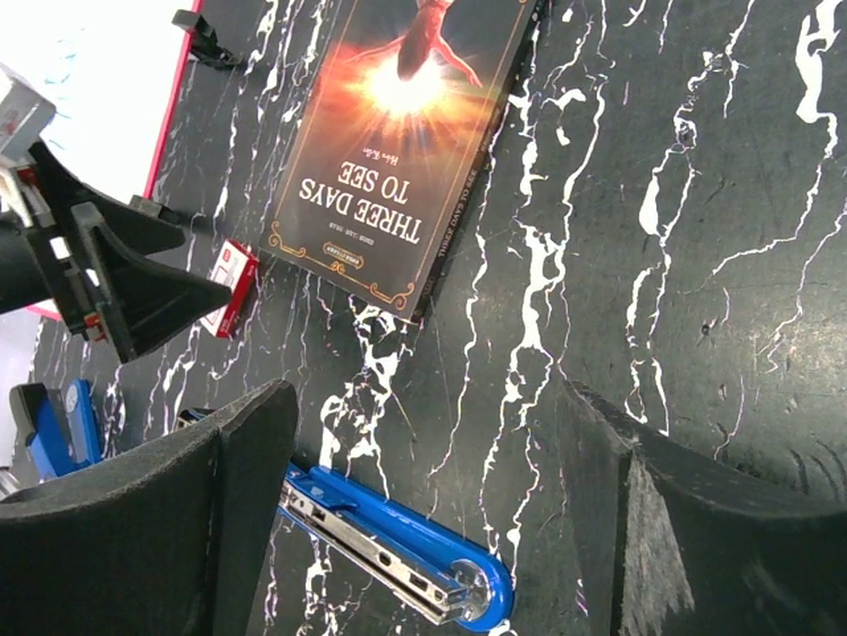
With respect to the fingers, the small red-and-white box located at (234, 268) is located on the left.
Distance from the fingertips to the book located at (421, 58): eleven inches.
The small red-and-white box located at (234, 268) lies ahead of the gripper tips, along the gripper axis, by nine inches.
